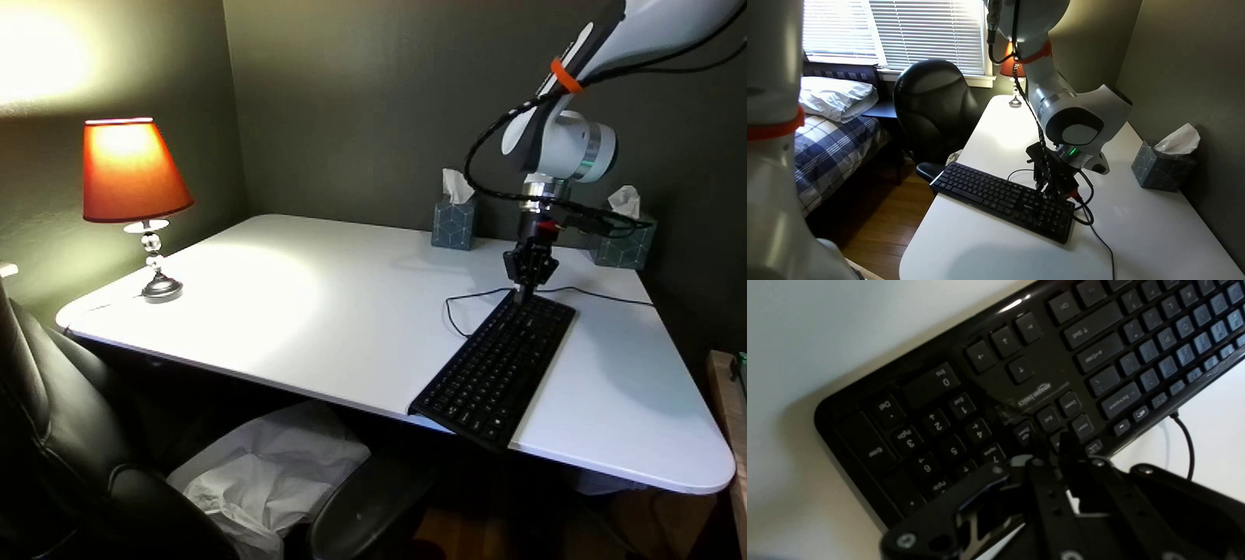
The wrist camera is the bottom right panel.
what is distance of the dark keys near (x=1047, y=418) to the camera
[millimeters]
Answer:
~194 millimeters
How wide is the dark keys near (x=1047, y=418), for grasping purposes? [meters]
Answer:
~0.015 meters
